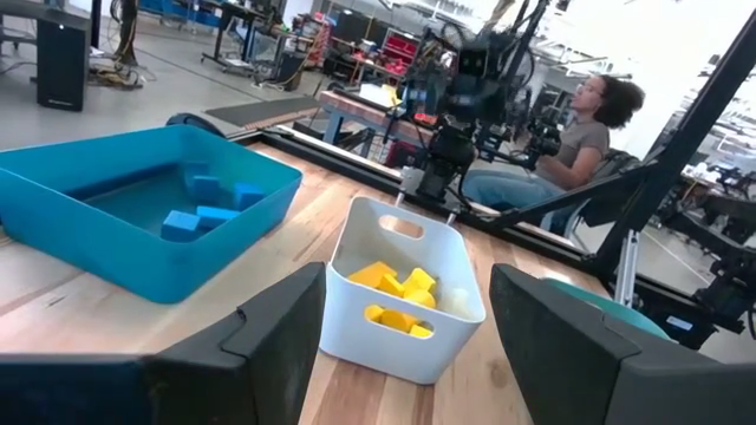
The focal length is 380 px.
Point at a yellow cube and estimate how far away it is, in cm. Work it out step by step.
Location: (418, 282)
Edges: (405, 279), (435, 281)
Apparent span = sqrt((435 - 405)^2 + (281 - 279)^2) = 30 px
Actual span ≈ 3.4 cm
Depth = focal length * actual span / apparent span = 380 * 3.4 / 30 = 43.1 cm
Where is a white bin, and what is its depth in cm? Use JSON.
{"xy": [410, 358], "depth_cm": 31.9}
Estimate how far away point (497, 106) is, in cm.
56.7
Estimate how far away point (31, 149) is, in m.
0.332
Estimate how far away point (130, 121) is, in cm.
278.0
